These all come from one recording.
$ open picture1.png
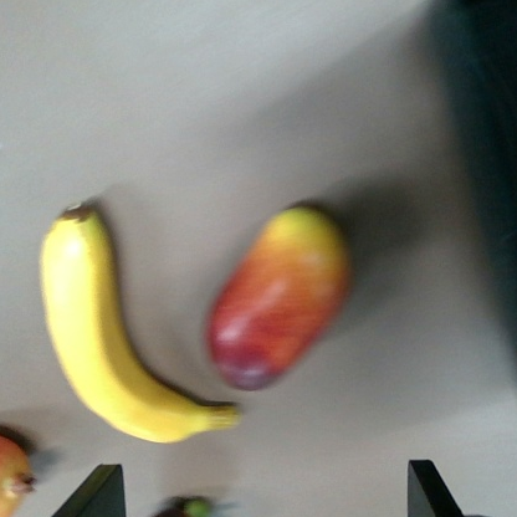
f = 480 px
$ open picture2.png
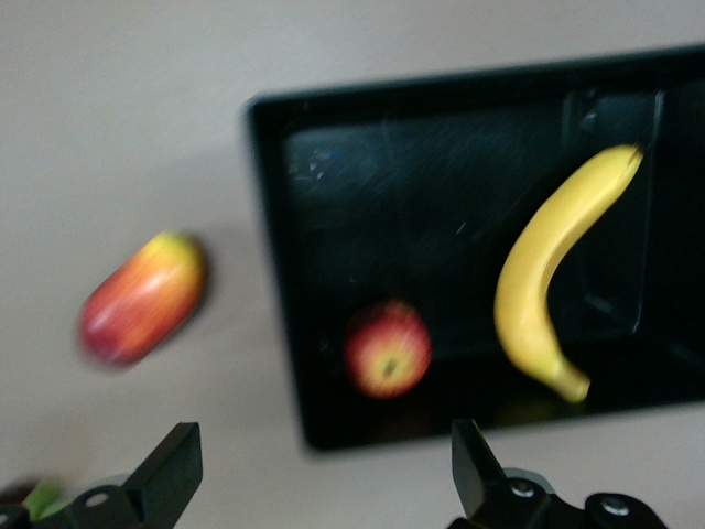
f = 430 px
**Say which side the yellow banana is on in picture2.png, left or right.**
Right

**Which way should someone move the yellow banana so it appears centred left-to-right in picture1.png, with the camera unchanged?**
Right

